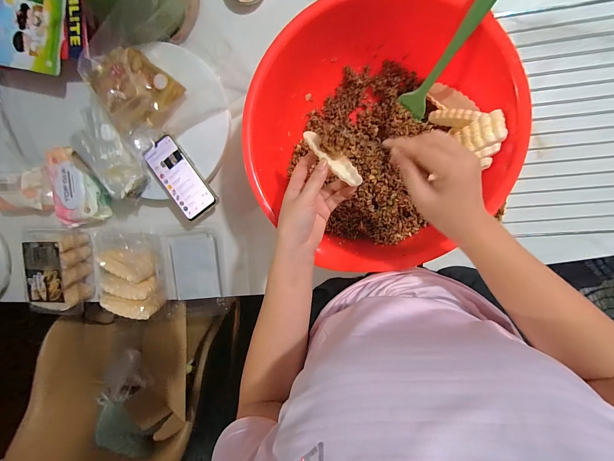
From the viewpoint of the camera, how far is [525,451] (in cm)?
16.8

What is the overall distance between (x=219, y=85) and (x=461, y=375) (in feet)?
1.949

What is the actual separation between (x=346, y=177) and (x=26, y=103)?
77.9 cm

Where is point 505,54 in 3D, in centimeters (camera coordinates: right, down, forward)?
(26.4, -23.4, 38.8)

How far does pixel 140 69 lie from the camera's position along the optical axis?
52.6 centimetres

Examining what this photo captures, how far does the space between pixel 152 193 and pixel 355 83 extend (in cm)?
46.3

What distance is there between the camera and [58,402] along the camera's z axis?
2.794ft

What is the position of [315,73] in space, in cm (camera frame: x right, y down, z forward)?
(1.5, -27.5, 51.4)

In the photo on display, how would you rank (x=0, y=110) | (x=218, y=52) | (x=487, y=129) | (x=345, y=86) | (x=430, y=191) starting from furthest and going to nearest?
(x=0, y=110) > (x=218, y=52) > (x=345, y=86) > (x=487, y=129) > (x=430, y=191)

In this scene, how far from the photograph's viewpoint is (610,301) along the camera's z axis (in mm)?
1181

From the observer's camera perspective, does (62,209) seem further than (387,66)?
Yes

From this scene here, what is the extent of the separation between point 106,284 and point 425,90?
2.336 feet

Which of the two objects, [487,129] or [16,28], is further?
[16,28]

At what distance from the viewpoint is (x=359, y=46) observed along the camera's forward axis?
500 mm

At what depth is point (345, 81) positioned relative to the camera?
53.4cm

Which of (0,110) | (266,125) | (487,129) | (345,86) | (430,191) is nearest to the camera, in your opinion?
(430,191)

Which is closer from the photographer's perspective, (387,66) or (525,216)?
(387,66)

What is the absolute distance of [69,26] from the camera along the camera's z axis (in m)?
0.573

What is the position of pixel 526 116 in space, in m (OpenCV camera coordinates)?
(0.292, -0.151, 0.387)

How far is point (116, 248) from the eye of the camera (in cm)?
60.8

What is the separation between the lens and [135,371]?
2.666 ft

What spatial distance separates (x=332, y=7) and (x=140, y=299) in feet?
2.063

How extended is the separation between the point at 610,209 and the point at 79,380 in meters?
1.418
